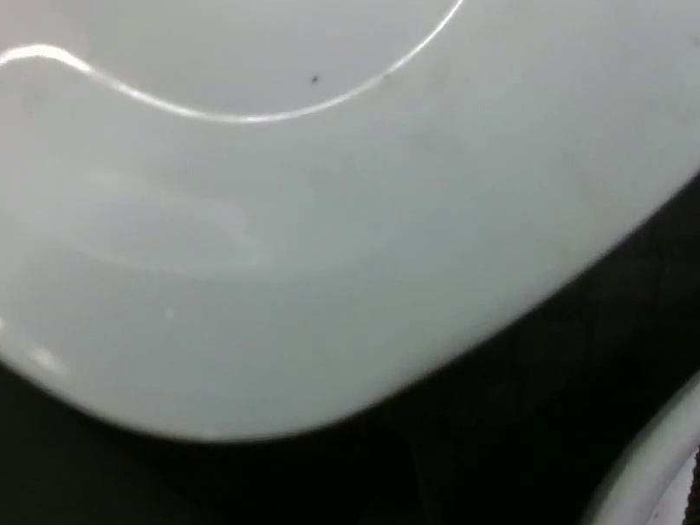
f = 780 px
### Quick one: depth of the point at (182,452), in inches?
4.4 inches

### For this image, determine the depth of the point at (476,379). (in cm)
12.9 centimeters

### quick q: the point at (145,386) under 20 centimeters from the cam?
Yes

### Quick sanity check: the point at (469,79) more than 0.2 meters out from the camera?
No

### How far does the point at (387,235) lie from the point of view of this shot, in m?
0.103 meters

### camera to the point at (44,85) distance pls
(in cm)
9.7 centimeters

